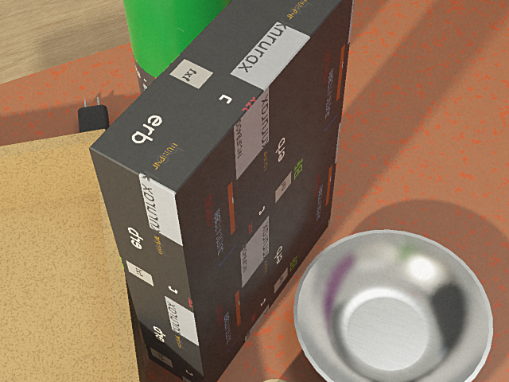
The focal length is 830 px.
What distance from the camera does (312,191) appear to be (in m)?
0.640

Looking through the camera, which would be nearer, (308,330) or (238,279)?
(238,279)

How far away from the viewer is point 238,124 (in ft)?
1.481

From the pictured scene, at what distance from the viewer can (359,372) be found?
650mm

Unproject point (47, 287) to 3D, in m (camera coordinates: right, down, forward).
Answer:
(-0.175, 0.081, 0.700)

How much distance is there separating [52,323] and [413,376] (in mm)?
294

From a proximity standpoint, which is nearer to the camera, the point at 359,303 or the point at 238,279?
the point at 238,279

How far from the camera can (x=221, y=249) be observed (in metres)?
0.520

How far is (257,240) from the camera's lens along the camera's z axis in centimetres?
57.5

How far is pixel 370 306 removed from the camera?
684 millimetres

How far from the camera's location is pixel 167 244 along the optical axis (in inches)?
18.64

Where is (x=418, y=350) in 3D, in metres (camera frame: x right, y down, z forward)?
(0.131, 0.127, 0.661)

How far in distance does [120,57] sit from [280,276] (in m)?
0.320

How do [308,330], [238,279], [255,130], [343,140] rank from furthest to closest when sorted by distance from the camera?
1. [343,140]
2. [308,330]
3. [238,279]
4. [255,130]

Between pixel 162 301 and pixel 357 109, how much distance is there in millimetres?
346

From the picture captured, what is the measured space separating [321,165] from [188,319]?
6.42 inches

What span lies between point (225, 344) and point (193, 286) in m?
0.132

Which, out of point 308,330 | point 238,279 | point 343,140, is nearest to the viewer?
point 238,279

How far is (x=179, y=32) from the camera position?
58.3 cm

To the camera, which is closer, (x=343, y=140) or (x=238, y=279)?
(x=238, y=279)

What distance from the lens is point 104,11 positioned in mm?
2167

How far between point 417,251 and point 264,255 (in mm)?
150

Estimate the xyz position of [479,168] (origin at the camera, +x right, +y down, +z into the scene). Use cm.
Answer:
(20.9, -2.1, 76.9)
